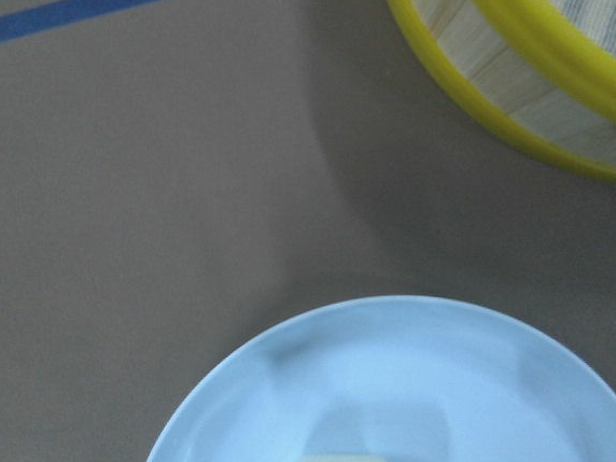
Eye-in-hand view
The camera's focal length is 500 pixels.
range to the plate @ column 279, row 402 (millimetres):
182
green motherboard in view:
nope
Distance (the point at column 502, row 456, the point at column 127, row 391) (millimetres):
140
